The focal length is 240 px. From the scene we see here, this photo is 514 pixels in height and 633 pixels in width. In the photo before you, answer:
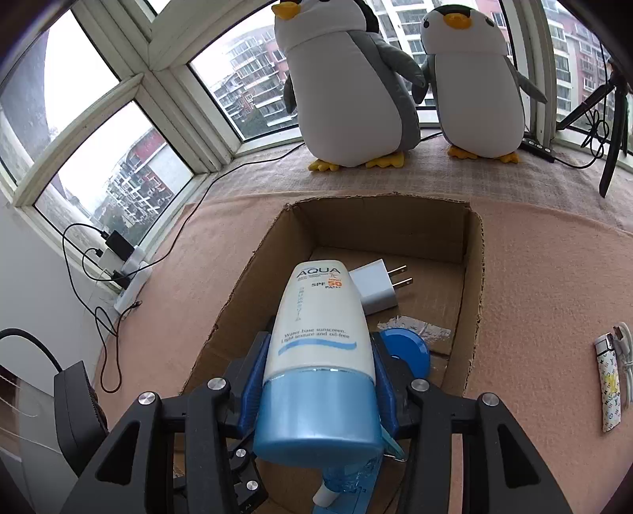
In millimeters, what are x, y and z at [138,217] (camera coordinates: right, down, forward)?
(-448, -142, 479)

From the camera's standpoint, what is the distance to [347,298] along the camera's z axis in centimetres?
11.5

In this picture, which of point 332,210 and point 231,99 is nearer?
point 332,210

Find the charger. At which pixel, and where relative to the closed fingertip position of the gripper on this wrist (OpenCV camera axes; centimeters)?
(376,289), offset (4.2, -2.6, 4.5)

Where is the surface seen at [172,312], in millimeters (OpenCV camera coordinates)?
(-218, 58, 319)

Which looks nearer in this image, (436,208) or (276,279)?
(436,208)

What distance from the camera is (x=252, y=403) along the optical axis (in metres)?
0.076

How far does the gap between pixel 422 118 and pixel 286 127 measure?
0.995 ft

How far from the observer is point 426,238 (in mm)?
182

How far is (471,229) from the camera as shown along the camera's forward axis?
5.78 inches

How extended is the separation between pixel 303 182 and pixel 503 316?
321 mm

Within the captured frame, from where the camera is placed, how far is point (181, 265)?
0.380m

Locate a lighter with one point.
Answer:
(609,380)

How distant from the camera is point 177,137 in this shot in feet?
1.567

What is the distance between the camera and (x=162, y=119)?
0.426 m

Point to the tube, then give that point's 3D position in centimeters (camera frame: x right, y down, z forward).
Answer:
[321, 316], at (0.1, 1.8, 10.1)

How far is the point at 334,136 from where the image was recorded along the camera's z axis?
0.956 feet

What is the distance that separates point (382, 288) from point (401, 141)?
221 mm

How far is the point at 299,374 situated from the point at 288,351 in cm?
1.2

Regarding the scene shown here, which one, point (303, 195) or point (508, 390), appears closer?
point (508, 390)

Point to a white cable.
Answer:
[625,348]
